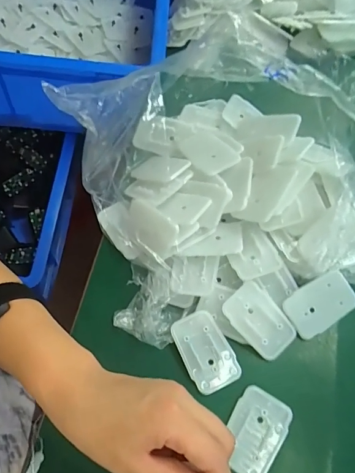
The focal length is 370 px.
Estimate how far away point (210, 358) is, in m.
0.34
